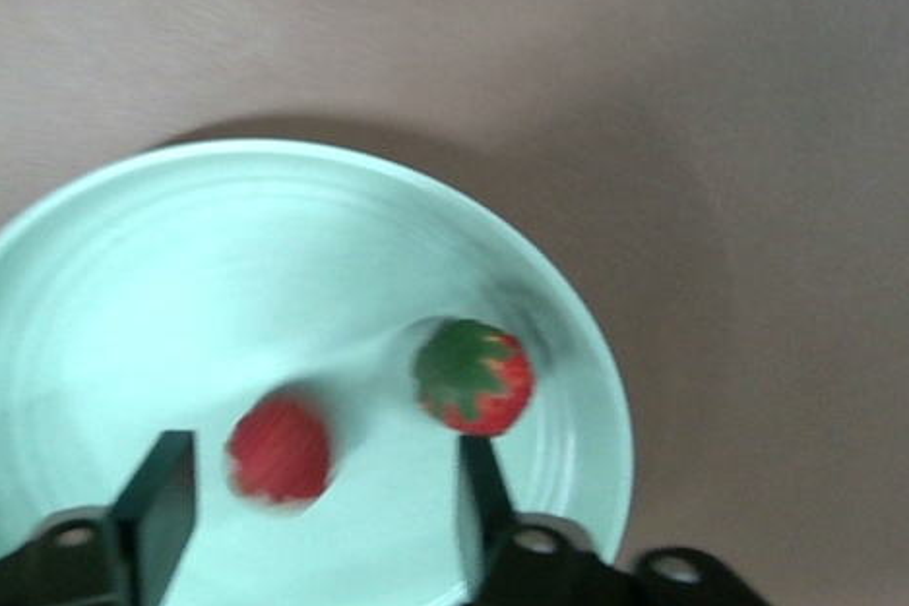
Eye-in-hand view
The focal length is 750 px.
Estimate how far the mint-green plate at <200, 275> lies from the strawberry at <471, 370> in the physical scene. Use centimetres. Tell me briefly.
Answer:
Best guess: 7.9 cm.
Teleop here, how wide is the strawberry at <471, 370> so I can set the jaws? Use centimetres. Tell me briefly.
Answer:
I'd say 3.1 cm.
